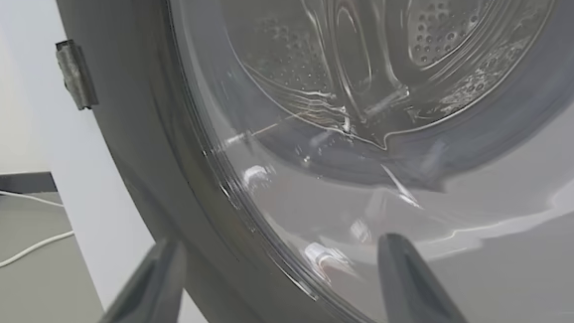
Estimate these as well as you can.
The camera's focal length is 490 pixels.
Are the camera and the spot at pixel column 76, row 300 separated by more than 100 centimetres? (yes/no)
No
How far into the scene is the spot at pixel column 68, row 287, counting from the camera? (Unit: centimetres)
Looks like 83.7 centimetres.
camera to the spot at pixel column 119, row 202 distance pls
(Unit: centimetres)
It's 43.8 centimetres away.
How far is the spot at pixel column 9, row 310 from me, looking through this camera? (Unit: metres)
About 0.800 metres from the camera.
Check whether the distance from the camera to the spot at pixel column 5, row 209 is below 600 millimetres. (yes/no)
No
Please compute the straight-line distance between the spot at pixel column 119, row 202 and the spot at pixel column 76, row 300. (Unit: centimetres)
~46.6 centimetres
